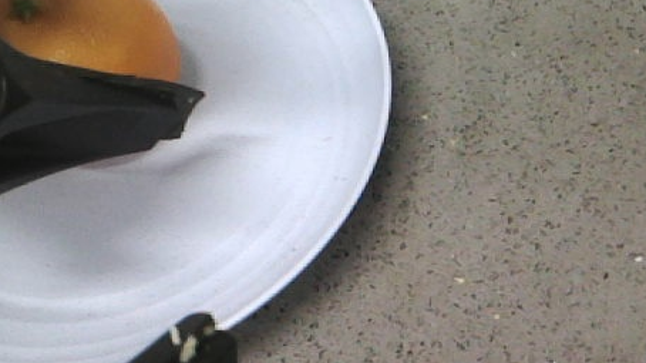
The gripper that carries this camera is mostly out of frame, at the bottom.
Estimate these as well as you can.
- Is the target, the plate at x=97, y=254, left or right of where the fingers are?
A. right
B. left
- B. left
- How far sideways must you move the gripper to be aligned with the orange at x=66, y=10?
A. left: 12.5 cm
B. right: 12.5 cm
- A. left: 12.5 cm
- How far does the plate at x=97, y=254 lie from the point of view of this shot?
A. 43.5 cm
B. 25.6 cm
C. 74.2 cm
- B. 25.6 cm
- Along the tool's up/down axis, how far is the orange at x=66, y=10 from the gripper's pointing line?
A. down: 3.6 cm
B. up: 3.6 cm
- B. up: 3.6 cm
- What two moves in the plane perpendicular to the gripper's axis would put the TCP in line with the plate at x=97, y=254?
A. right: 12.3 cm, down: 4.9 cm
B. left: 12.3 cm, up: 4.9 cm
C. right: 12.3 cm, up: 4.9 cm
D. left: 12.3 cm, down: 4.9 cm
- D. left: 12.3 cm, down: 4.9 cm
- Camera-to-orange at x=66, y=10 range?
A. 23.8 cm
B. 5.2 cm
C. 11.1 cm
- A. 23.8 cm
